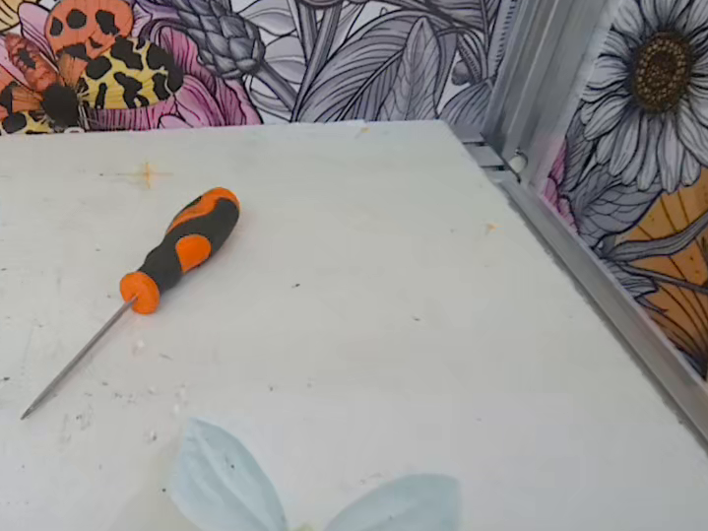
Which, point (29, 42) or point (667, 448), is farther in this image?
point (29, 42)

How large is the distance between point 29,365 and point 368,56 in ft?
0.986

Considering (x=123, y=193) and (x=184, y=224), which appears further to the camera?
(x=123, y=193)

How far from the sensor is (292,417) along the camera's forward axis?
0.262 meters

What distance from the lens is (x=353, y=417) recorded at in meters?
0.268

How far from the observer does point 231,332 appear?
289 millimetres

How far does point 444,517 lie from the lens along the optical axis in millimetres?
243

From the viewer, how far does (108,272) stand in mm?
303

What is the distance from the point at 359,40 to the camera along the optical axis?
1.484ft

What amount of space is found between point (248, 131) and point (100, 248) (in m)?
0.142

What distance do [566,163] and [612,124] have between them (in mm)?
41

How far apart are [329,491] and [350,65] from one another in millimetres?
295

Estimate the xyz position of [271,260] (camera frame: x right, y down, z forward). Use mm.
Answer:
(-44, -1, 333)

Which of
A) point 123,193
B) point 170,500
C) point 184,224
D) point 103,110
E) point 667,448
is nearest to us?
point 170,500

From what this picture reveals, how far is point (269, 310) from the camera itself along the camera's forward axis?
0.999ft

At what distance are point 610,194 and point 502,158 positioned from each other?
2.79 inches

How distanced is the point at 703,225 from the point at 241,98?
264mm

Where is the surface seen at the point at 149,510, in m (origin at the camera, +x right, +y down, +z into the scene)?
(-0.071, 0.080, 0.216)

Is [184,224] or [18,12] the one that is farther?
[18,12]

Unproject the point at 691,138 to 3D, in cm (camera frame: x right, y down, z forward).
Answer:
(16.0, -5.7, 39.9)

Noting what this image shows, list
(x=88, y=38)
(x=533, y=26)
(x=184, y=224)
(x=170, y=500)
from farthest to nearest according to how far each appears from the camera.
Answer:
(x=533, y=26)
(x=88, y=38)
(x=184, y=224)
(x=170, y=500)

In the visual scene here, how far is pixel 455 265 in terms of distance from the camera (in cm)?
35.8

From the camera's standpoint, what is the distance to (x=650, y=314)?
42.3 centimetres
